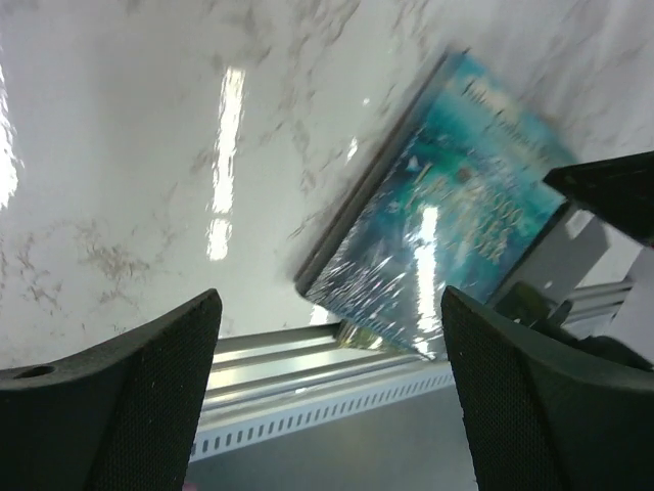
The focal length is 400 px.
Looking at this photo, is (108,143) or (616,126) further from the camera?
(616,126)

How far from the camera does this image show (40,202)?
22.1 centimetres

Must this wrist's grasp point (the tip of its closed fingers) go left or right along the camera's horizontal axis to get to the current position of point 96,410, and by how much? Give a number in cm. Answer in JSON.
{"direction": "left", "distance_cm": 4.2}

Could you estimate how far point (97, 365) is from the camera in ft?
0.264

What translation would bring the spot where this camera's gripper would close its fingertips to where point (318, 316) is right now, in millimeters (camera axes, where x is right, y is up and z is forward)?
(-12, -46, 220)

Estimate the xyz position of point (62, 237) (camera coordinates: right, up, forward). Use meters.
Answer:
(-0.160, 0.005, 0.235)

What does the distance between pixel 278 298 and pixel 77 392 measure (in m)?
0.269

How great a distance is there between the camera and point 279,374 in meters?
0.378

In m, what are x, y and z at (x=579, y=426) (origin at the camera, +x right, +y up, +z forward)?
(0.041, -0.029, 0.065)

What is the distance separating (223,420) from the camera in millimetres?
369

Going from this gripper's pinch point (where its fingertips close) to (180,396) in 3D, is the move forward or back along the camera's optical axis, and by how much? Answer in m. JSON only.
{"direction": "back", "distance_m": 0.039}

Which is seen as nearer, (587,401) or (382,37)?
(587,401)

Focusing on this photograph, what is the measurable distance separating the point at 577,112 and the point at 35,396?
0.489 m

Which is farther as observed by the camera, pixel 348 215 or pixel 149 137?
pixel 348 215

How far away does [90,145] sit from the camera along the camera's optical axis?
8.64 inches

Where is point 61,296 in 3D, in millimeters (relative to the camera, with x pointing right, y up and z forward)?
(-172, -31, 251)

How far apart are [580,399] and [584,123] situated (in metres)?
0.454

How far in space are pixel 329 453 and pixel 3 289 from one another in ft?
1.285

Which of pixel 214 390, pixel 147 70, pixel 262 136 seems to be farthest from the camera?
pixel 214 390

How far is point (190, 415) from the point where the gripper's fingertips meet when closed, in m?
0.060

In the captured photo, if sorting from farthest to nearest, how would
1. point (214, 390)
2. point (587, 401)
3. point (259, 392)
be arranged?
point (259, 392) > point (214, 390) > point (587, 401)

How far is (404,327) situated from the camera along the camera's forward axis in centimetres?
35.1

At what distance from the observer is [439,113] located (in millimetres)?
290

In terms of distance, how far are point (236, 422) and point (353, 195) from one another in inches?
9.50

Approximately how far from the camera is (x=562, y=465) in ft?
0.233

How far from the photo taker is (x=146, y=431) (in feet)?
0.300

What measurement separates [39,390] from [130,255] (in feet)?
0.713
